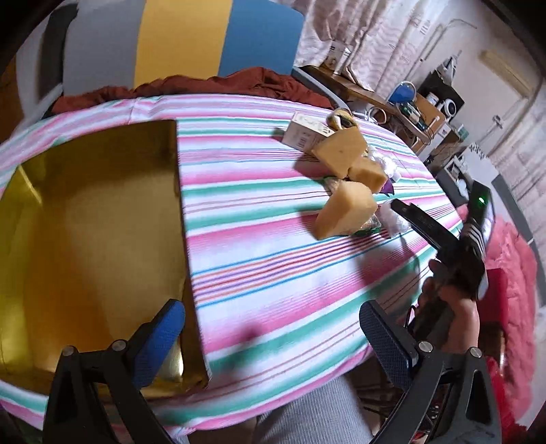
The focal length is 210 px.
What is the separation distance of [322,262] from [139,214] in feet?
0.688

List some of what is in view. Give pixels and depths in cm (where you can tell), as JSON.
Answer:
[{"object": "red cloth", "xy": [239, 82], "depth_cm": 48.1}, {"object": "small white carton", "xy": [303, 132], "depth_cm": 31.6}, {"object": "open gold-lined box", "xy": [85, 222]}, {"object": "striped tablecloth", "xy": [273, 266], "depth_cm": 20.9}]

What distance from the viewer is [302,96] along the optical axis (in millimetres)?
617

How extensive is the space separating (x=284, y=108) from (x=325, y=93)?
1.407ft

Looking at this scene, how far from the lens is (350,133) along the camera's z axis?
0.873ft

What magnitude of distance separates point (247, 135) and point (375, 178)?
0.222 m

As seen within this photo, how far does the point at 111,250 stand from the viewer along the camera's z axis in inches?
6.49

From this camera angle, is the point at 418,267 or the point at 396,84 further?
the point at 396,84

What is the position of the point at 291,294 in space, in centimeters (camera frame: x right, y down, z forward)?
(2.0, 5.4, 19.9)

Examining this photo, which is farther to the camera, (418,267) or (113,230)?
(418,267)

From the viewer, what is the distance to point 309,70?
3.006 feet

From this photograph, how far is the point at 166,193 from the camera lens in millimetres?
216

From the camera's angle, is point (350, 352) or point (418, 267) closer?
point (350, 352)

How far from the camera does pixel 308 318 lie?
0.191 m

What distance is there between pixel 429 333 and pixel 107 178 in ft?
1.409

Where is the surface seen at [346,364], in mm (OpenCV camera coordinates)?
(78, 130, 179)

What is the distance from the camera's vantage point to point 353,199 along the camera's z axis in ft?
0.669

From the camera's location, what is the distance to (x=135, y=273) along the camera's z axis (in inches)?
6.47
